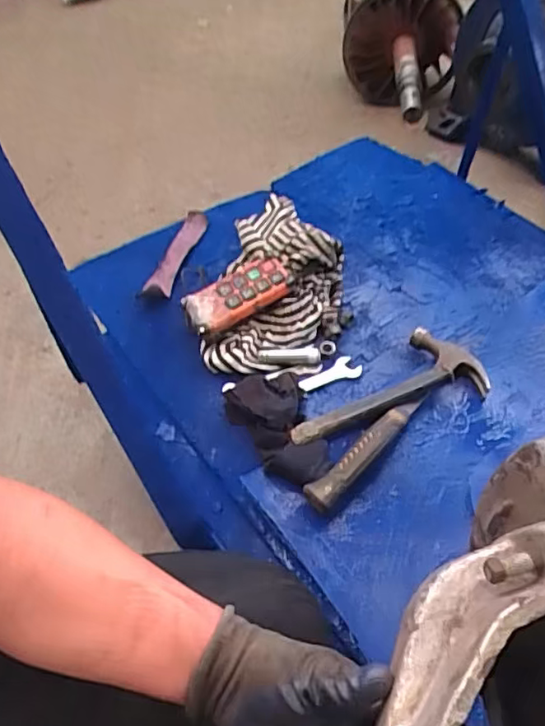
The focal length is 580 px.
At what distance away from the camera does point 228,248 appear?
979 millimetres

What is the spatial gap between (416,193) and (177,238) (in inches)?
17.12

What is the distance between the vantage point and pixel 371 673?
353 mm

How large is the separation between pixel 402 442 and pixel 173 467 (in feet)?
0.960

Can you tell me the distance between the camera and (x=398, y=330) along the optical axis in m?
0.862

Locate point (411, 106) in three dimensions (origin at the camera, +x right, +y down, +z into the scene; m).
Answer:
(0.330, -0.610, 1.381)

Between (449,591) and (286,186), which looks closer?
(449,591)

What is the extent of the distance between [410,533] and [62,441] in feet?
2.110

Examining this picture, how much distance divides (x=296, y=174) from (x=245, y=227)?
0.291 meters

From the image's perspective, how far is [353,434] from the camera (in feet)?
2.397

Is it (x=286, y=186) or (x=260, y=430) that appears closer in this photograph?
(x=260, y=430)

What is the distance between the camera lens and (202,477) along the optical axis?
733 millimetres

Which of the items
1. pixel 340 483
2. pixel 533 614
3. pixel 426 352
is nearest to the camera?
pixel 533 614

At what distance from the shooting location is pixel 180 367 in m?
0.840

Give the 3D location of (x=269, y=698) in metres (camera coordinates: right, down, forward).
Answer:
(-0.002, 0.231, 0.400)

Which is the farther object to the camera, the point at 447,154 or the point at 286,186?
the point at 447,154

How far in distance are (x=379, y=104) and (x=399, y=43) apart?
0.226m

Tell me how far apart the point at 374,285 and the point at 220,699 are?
662 millimetres

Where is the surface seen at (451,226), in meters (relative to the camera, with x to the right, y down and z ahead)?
(0.308, -0.234, 0.999)

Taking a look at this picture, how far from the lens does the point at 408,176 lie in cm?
108.1

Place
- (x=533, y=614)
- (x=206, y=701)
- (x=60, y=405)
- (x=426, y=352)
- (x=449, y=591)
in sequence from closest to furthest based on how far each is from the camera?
(x=533, y=614)
(x=449, y=591)
(x=206, y=701)
(x=426, y=352)
(x=60, y=405)

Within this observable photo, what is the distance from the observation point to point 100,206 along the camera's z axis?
1.422 meters

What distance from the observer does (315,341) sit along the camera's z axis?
0.837 m
